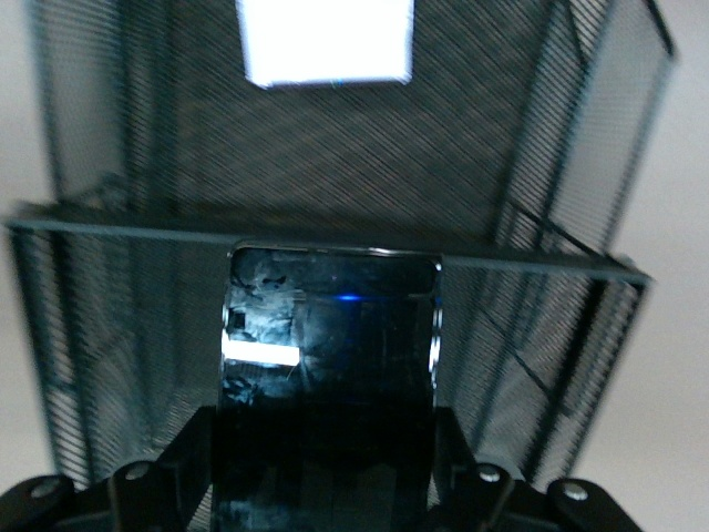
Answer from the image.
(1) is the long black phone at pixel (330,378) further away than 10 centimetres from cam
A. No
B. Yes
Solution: B
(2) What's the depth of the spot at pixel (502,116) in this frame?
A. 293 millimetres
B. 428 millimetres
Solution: A
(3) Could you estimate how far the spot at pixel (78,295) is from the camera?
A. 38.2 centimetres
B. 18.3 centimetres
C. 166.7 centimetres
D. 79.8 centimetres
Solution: B
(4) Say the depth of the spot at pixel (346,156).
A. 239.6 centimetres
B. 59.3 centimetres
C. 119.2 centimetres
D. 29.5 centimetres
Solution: D
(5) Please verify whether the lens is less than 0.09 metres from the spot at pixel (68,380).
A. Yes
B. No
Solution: B
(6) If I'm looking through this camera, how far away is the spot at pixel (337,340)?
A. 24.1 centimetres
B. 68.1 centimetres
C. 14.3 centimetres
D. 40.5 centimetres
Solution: C
